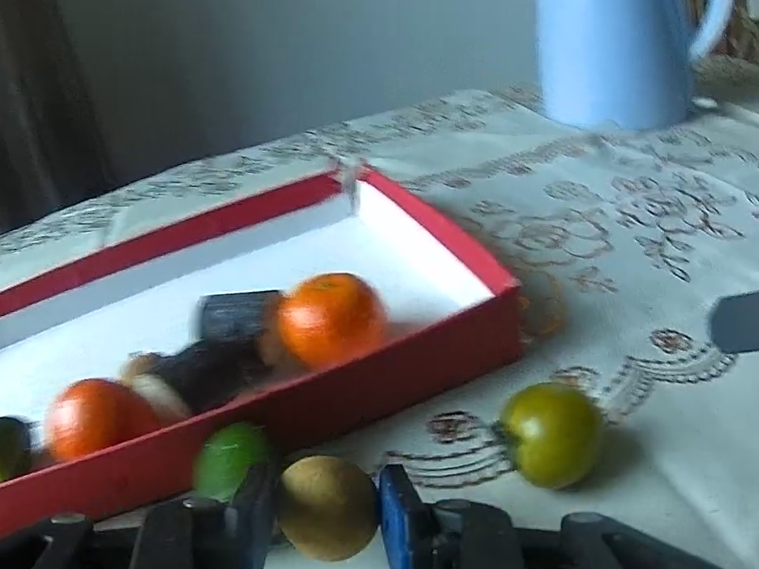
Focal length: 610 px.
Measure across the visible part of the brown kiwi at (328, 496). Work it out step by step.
Physical size ≈ 2.6 cm
Edge pixels: (328, 455), (328, 562)
Size in pixels = 562 − 455 = 107 px
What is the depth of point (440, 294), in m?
0.288
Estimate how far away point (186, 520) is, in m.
0.097
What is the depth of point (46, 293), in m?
0.341
